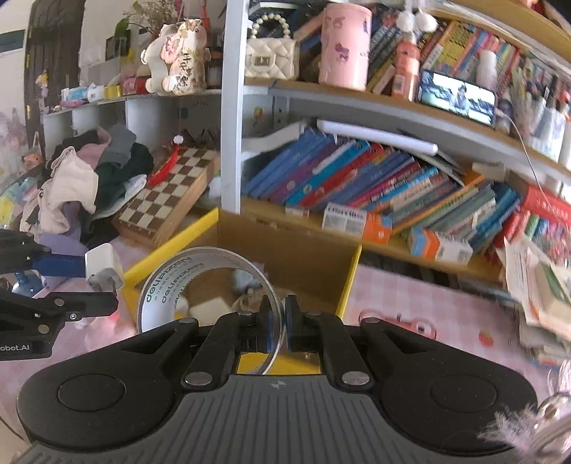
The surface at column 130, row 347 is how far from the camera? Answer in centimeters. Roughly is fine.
The surface at column 130, row 347 sits about 7 centimeters away.
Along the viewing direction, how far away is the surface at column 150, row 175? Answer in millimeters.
585 millimeters.
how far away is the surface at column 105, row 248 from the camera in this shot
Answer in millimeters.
It's about 175 millimeters away.
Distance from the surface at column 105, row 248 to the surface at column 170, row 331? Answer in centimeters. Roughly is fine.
~14 centimeters
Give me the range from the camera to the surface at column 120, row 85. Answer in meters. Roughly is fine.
Around 0.64 meters.
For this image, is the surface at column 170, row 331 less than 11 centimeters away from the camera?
Yes
